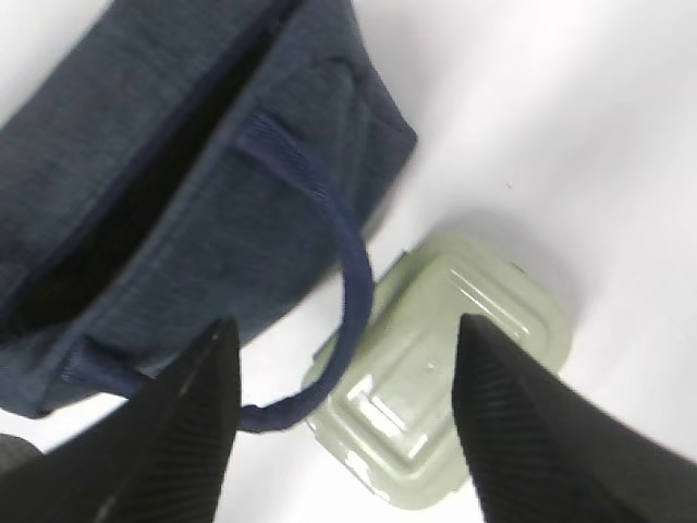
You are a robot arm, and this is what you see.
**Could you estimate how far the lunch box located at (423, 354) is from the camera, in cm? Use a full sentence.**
The lunch box located at (423, 354) lies at roughly 29 cm from the camera.

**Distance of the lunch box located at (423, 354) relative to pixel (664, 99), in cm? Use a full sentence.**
The real-world distance between pixel (664, 99) and the lunch box located at (423, 354) is approximately 22 cm.

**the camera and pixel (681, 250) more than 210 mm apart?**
yes

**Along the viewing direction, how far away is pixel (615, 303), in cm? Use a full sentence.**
From the viewpoint of this photo, pixel (615, 303) is 32 cm away.

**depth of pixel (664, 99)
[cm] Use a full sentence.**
Pixel (664, 99) has a depth from the camera of 33 cm.

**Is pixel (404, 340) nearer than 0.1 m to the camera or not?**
no

